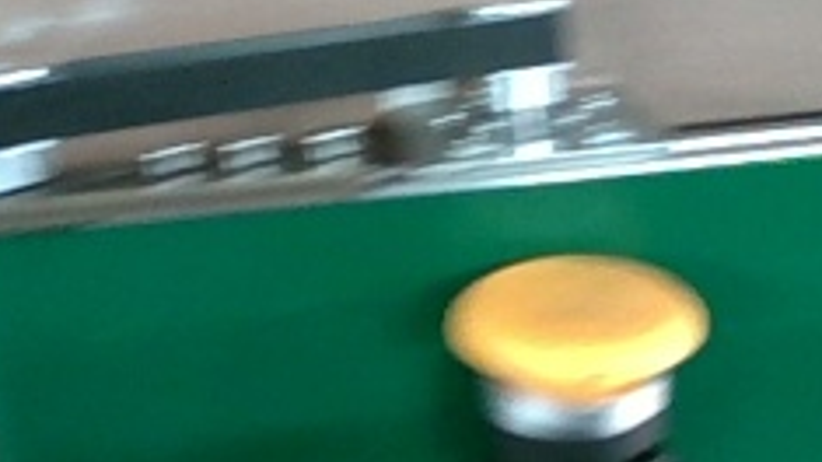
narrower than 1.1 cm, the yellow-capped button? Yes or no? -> no
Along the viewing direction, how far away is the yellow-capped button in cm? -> Around 23.3 cm.
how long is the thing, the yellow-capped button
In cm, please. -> close to 4.6 cm
